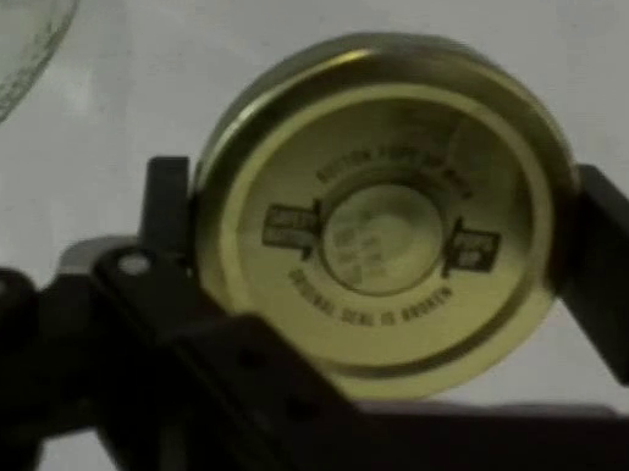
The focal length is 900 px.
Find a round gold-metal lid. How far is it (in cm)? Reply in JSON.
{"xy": [386, 223], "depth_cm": 14.3}
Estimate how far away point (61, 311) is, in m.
0.119
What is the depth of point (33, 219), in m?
0.387
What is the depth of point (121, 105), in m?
0.369
